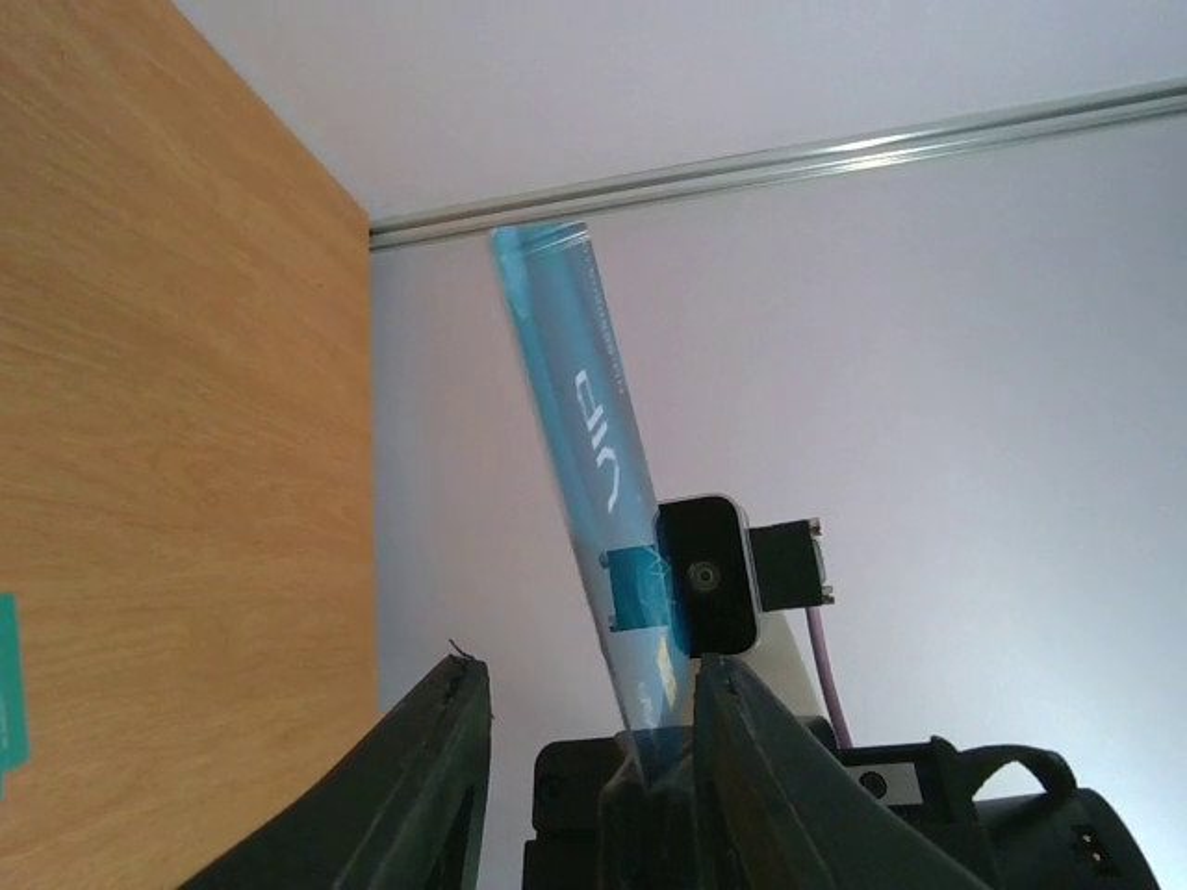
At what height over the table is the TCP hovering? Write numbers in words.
thirteen inches
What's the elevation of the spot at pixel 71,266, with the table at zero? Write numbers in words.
zero inches
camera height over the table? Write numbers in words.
fourteen inches
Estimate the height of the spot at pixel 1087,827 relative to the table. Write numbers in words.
eighteen inches
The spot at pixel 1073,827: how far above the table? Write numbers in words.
seventeen inches
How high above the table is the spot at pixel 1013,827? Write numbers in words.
seventeen inches
